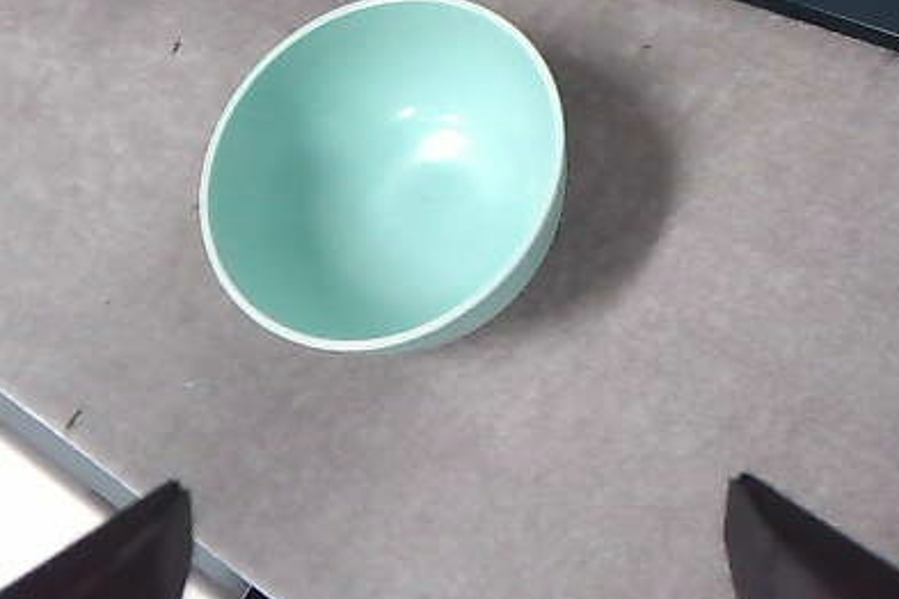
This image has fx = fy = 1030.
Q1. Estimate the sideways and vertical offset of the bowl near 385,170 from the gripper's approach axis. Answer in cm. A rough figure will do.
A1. left by 3, down by 3

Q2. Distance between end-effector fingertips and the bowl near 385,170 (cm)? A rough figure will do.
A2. 25

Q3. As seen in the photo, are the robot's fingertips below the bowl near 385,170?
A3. yes

